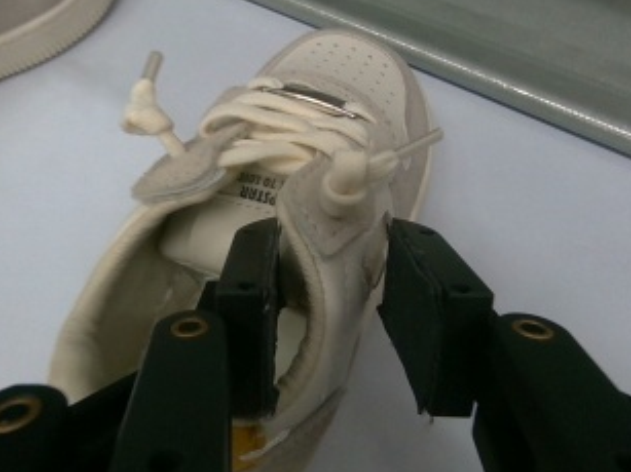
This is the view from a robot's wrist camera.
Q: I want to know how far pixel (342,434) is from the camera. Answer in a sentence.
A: It's 5.1 in away.
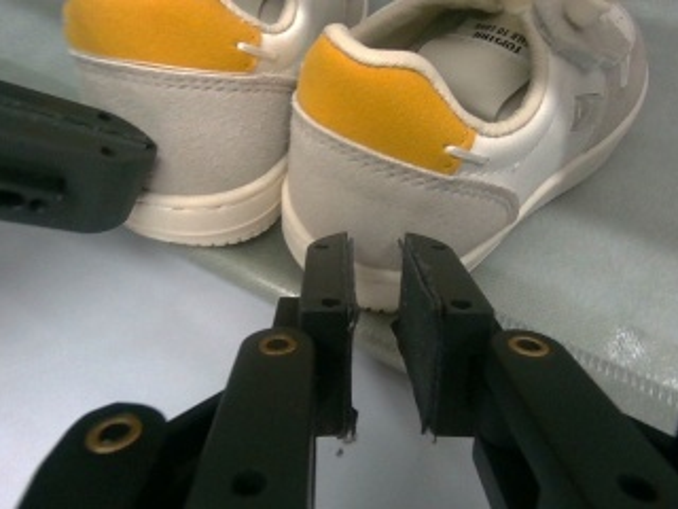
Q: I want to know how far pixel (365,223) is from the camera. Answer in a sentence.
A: It's 3.7 in away.
